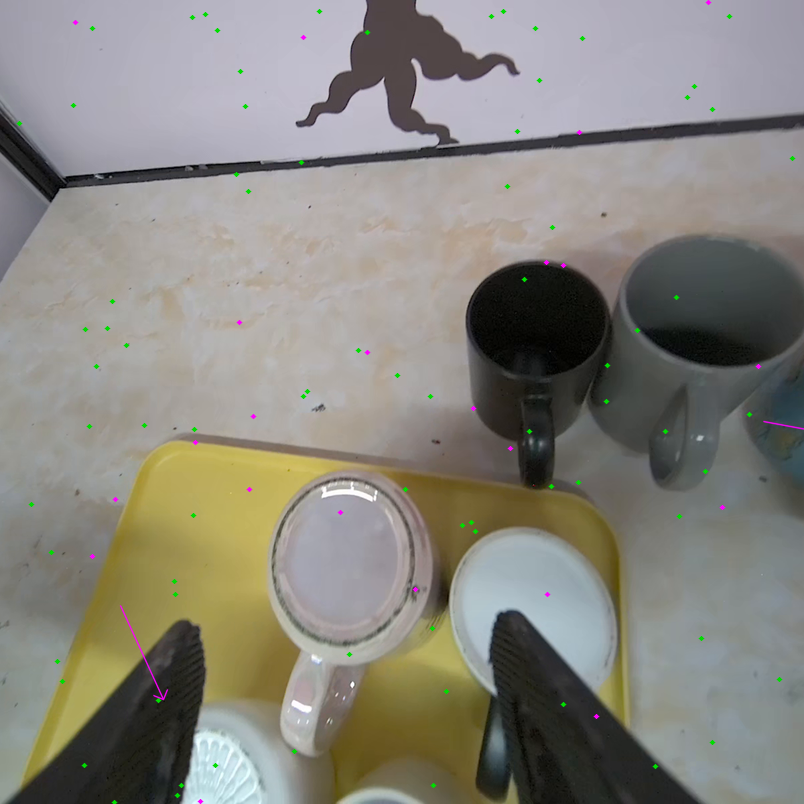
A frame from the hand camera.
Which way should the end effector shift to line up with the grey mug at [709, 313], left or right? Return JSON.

{"answer": "right"}

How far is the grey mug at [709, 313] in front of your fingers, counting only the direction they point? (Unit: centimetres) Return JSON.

{"answer_cm": 19.3}

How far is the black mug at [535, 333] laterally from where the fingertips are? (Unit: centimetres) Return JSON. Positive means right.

{"right_cm": 14.4}

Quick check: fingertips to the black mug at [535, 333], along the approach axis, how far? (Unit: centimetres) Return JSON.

{"answer_cm": 24.8}

